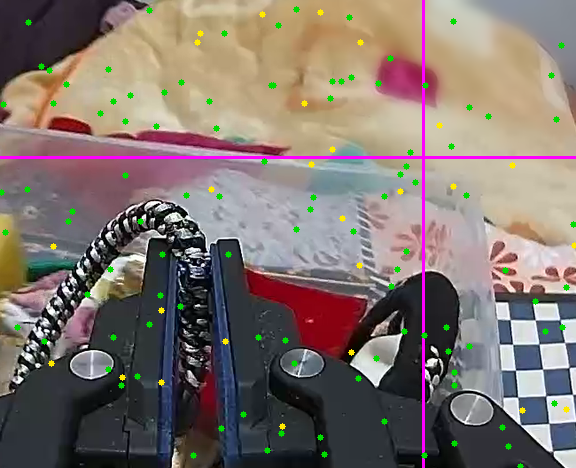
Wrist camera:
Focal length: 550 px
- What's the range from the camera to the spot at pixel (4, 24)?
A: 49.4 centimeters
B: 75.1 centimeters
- B
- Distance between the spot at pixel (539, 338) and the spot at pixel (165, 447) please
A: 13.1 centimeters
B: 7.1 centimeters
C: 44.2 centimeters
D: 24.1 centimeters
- D
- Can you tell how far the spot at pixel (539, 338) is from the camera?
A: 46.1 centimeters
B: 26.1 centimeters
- B
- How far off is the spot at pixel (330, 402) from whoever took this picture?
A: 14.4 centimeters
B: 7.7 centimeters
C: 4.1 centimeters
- B
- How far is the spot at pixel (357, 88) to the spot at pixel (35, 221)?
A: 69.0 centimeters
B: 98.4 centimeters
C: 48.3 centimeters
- C
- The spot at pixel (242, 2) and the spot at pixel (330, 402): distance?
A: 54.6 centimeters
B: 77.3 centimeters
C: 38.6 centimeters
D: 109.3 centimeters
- B
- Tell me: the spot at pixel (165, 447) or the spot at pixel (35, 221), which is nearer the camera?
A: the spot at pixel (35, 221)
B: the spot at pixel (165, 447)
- B
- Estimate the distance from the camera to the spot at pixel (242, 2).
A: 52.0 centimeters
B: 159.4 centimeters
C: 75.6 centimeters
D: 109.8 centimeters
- C
